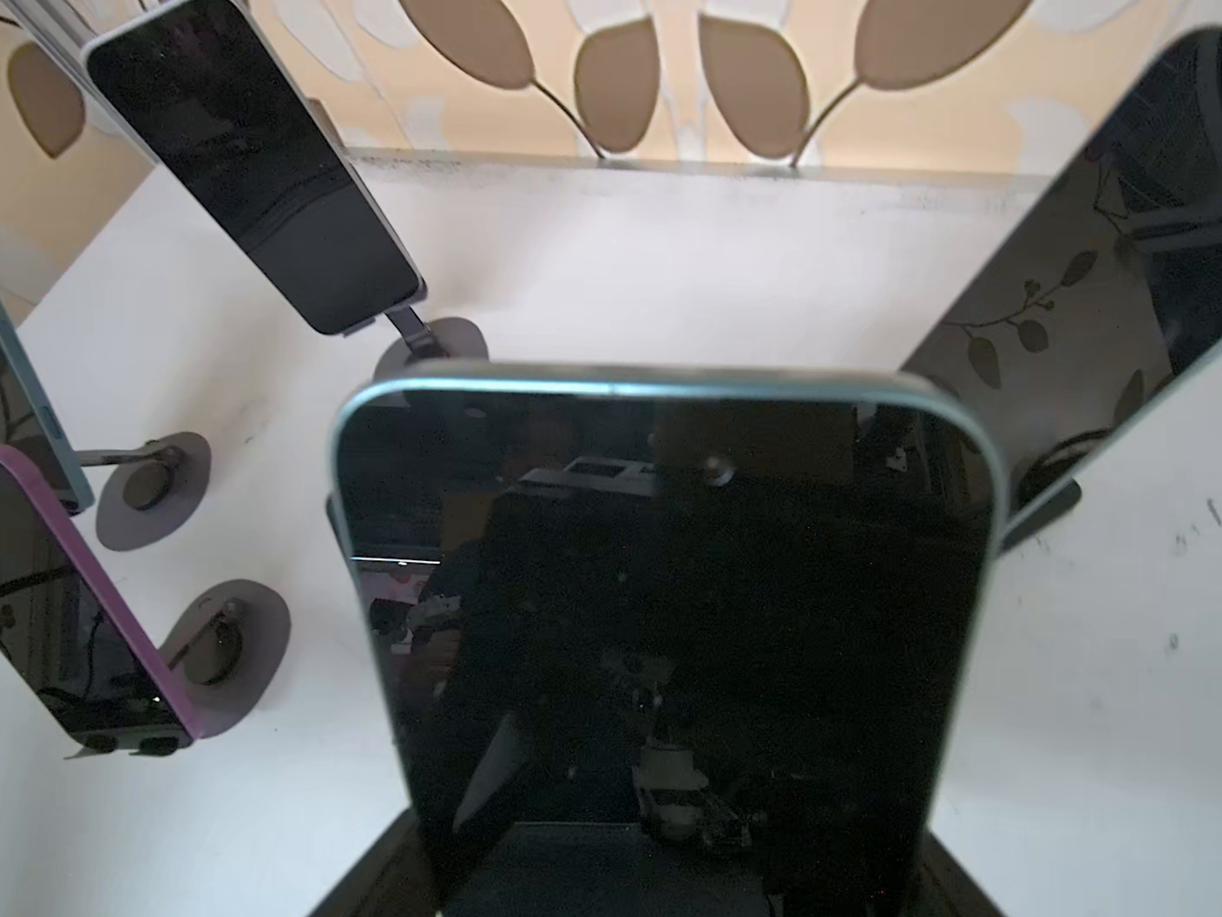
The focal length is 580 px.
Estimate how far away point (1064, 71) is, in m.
0.347
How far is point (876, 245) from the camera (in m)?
0.378
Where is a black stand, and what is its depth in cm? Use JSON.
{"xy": [155, 486], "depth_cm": 39.4}
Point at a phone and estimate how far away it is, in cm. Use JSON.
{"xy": [190, 74], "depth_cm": 25.3}
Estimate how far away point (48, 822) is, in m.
0.315
